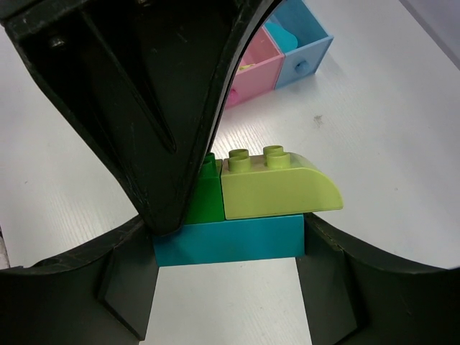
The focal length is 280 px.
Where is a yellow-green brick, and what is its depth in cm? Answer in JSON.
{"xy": [277, 182], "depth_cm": 11.5}
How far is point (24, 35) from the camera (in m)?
0.07
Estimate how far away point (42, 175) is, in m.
0.37
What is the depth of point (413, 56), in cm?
45.1
